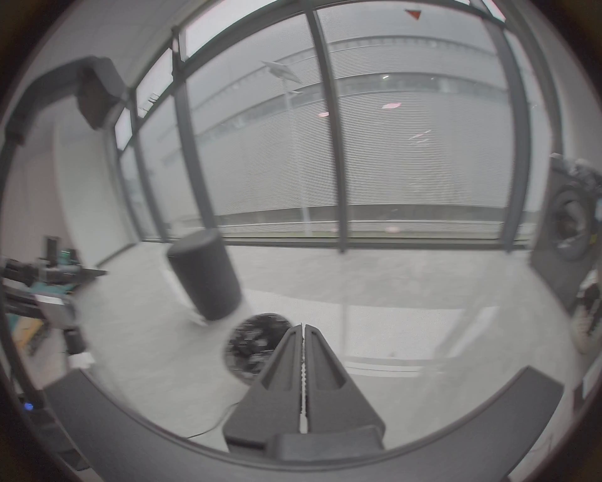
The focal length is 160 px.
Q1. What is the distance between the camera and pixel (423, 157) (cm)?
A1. About 87 centimeters

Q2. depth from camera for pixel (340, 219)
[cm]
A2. About 115 centimeters

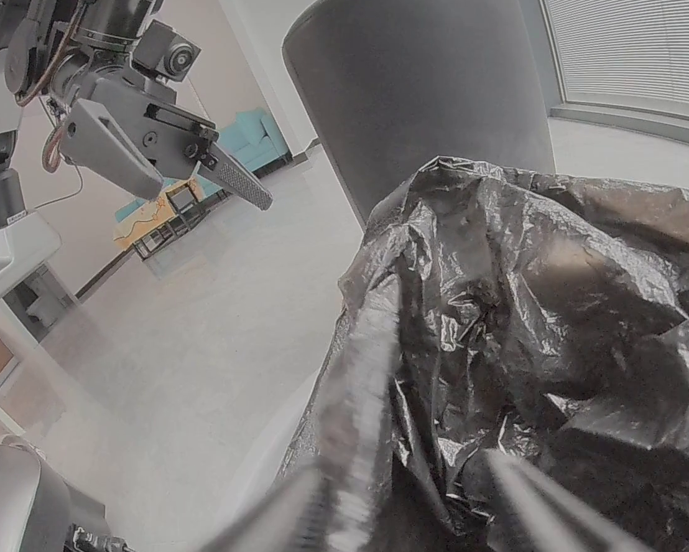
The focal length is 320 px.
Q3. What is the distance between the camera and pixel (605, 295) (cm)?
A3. About 7 centimeters

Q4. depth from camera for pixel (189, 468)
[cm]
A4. About 47 centimeters

